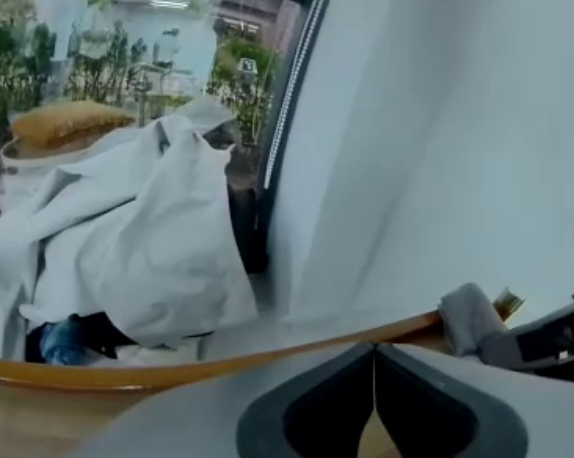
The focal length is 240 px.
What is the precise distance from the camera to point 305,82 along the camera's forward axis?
39.4 centimetres

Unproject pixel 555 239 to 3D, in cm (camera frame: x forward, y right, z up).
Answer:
(11.9, 23.1, -0.9)

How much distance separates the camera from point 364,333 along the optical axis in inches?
5.83

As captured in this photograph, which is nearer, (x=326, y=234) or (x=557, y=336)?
(x=557, y=336)

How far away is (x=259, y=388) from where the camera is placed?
71 mm

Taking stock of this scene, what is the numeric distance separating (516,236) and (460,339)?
0.383 feet

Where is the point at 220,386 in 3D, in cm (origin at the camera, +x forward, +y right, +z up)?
(7.4, -2.5, -5.2)

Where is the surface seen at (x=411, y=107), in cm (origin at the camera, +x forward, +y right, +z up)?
(22.4, 13.3, 14.3)

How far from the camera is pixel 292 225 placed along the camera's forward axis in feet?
1.30

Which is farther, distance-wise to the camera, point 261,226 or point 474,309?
point 261,226

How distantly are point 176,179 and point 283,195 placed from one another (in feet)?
0.71

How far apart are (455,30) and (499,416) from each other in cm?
32.6

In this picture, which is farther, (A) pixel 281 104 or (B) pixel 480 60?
(A) pixel 281 104

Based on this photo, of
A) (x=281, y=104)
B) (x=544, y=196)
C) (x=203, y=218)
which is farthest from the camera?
(x=281, y=104)

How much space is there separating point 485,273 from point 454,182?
0.11 metres

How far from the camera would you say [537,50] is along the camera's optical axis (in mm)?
106

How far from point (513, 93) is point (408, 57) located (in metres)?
0.13

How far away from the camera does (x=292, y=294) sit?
372 mm

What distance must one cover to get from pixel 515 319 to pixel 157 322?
0.40 m

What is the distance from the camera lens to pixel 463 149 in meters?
0.19

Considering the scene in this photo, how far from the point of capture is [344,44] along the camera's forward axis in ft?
0.97

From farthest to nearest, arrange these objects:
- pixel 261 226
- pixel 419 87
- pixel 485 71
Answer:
pixel 261 226, pixel 419 87, pixel 485 71

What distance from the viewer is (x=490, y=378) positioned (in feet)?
0.16
